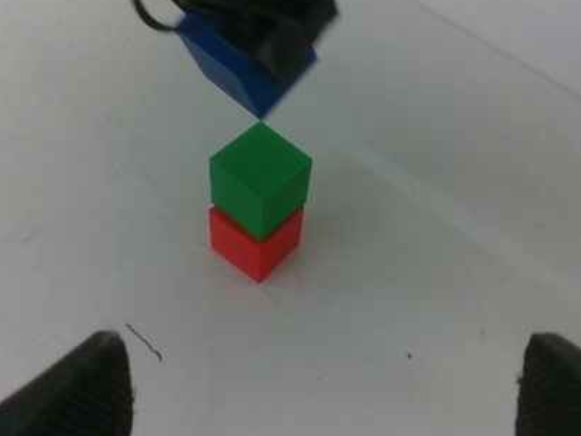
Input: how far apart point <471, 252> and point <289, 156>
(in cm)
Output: approx. 18.7 cm
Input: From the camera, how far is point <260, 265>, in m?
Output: approx. 0.478 m
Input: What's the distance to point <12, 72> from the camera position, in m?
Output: approx. 0.594 m
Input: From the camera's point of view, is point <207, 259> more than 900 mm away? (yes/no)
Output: no
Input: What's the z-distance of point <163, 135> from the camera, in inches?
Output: approx. 22.2 in
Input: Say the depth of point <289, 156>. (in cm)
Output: approx. 43.1 cm
